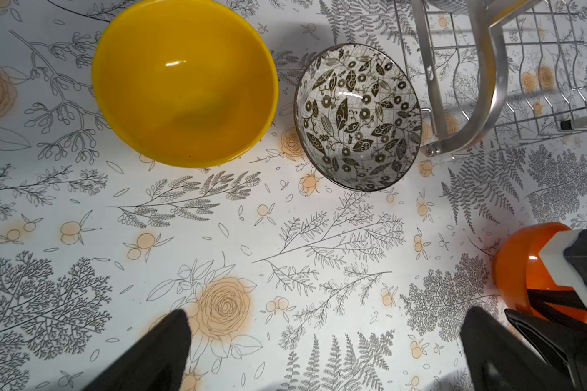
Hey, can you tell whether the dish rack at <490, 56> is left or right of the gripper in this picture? Right.
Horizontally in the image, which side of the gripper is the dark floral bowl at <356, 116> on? Right.
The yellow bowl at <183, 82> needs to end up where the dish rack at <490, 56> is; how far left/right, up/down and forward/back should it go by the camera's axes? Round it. 9 inches right, 0 inches up and 2 inches back.
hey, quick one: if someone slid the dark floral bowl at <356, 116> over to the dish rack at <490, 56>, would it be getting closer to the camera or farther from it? Closer.
